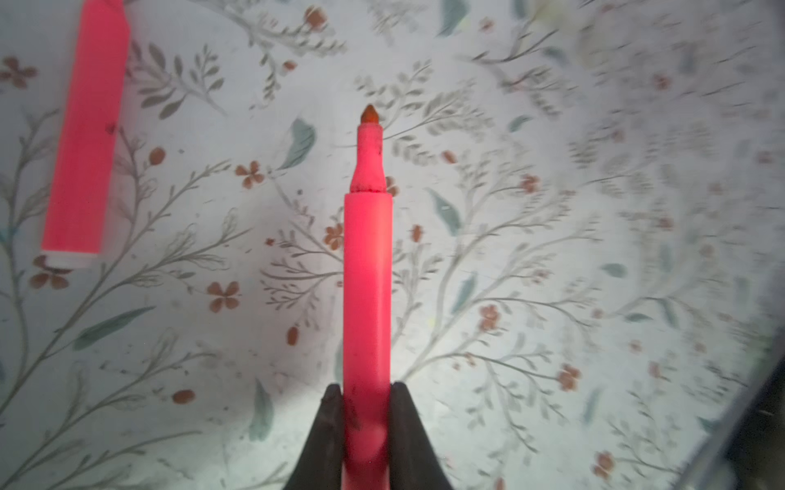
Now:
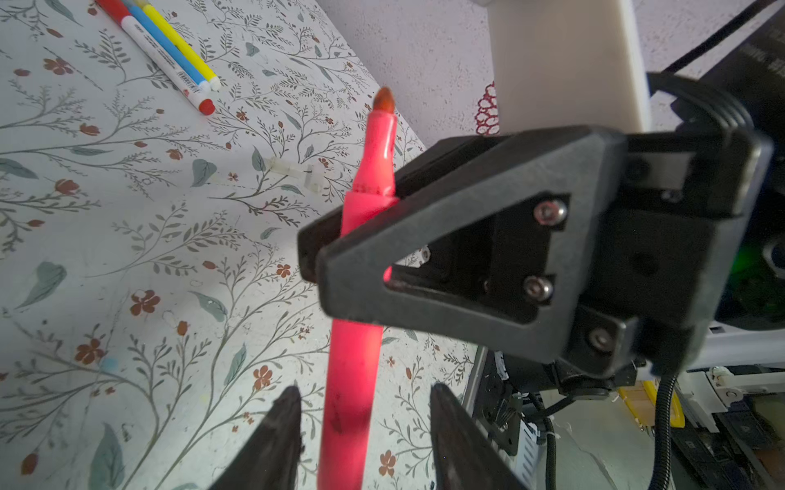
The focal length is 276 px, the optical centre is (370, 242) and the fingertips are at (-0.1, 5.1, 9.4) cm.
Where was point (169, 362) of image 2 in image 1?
[403, 271]
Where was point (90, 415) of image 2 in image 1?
[335, 305]
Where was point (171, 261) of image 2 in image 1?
[411, 142]
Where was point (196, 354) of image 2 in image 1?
[427, 269]
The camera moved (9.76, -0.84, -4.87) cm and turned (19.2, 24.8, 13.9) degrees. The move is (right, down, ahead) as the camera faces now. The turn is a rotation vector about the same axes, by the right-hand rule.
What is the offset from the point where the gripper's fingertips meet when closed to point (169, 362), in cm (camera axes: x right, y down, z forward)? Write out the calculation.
In image 1: (403, 271)
Lens distortion: small
Without the rotation = (403, 271) rotated by (-19.2, -24.8, -13.9) degrees = (297, 381)
Parallax in x = 297 - 169 = 128 px
Pixels from centre = 297 - 370 = -73 px
Depth = (focal length * move right - pixels from centre * move ahead) / parallax = (276 * 9.76 - (-73) * (-4.87)) / 128 = (2693.76 - 355.51) / 128 = 2338.25 / 128 = 18.3 cm
Right of the camera ~ -13.3 cm
Down from the camera ~ 7.5 cm
Offset = (right, down, depth) - fingertips = (-13.3, 7.5, 18.3) - (-0.1, 5.1, 9.4) = (-13.2, 2.4, 8.9) cm
Between the fingers? no
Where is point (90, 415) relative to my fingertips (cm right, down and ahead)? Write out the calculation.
In image 1: (335, 305)
Lens distortion: small
Without the rotation = (335, 305) rotated by (-19.2, -24.8, -13.9) degrees = (216, 465)
Parallax in x = 216 - 90 = 126 px
Pixels from centre = 216 - 370 = -154 px
Depth = (focal length * move right - pixels from centre * move ahead) / parallax = (276 * 9.76 - (-154) * (-4.87)) / 126 = (2693.76 - 749.98) / 126 = 1943.78 / 126 = 15.4 cm
Right of the camera ~ -15.7 cm
Down from the camera ~ 9.1 cm
Offset = (right, down, depth) - fingertips = (-15.7, 9.1, 15.4) - (-0.1, 5.1, 9.4) = (-15.6, 4.0, 6.0) cm
Between the fingers? no
